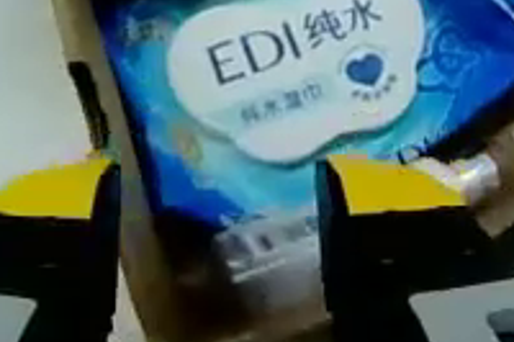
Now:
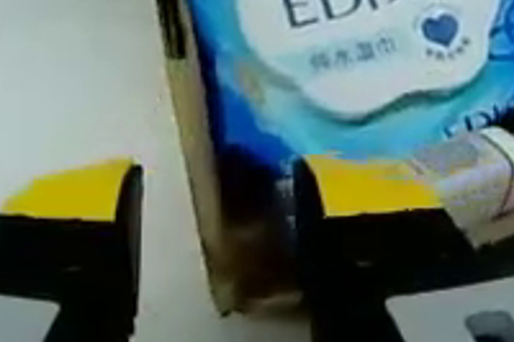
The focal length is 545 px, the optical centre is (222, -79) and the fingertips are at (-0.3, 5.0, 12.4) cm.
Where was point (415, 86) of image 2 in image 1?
[343, 128]
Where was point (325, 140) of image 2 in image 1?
[265, 184]
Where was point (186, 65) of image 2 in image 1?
[113, 148]
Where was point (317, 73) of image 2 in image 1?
[248, 125]
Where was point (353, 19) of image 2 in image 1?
[278, 70]
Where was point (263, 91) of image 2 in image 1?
[200, 146]
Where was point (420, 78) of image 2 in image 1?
[347, 120]
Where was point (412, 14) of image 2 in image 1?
[336, 58]
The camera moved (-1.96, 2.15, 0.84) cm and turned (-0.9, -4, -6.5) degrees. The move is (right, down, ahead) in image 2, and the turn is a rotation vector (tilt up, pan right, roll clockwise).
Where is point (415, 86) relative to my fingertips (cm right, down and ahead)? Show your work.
Match in image 1: (343, 128)
Lens distortion: too large to triangulate
Estimated depth ≈ 18.7 cm
Right of the camera ≈ 7.2 cm
Down from the camera ≈ 6.1 cm
Offset = (right, down, depth) − fingertips = (7.2, 6.1, 18.7) − (-0.3, 5.0, 12.4) = (7.5, 1.1, 6.3) cm
If I closed now, would that point be between the fingertips? no
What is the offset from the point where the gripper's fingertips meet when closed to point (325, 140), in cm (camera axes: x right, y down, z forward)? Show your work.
Match in image 1: (265, 184)
Lens distortion: too large to triangulate
Estimated depth ≈ 18.1 cm
Right of the camera ≈ 3.7 cm
Down from the camera ≈ 7.8 cm
Offset = (right, down, depth) − fingertips = (3.7, 7.8, 18.1) − (-0.3, 5.0, 12.4) = (4.0, 2.8, 5.7) cm
If I closed now, would that point be between the fingertips? no
